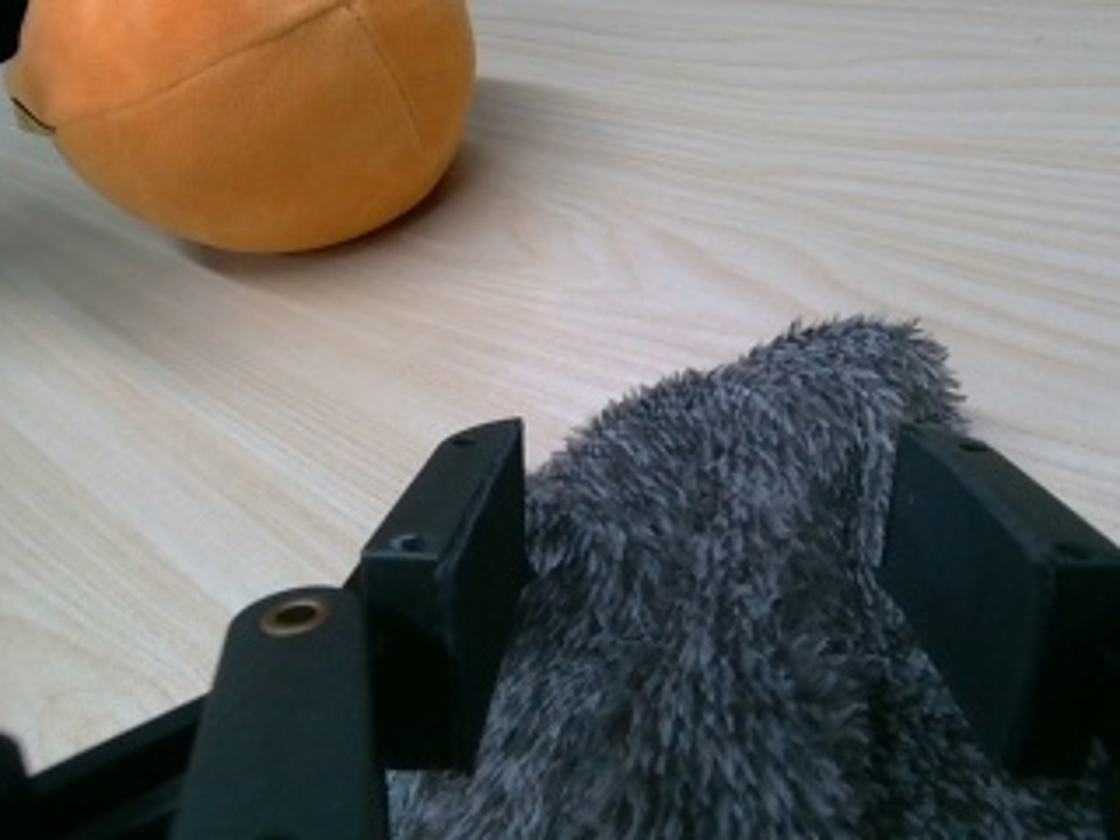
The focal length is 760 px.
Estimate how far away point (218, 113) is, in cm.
20.0
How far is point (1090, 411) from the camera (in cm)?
15.6
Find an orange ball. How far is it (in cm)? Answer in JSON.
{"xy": [253, 117], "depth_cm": 20.2}
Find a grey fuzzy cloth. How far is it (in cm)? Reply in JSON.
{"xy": [722, 708], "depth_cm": 9.0}
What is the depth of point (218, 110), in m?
0.20
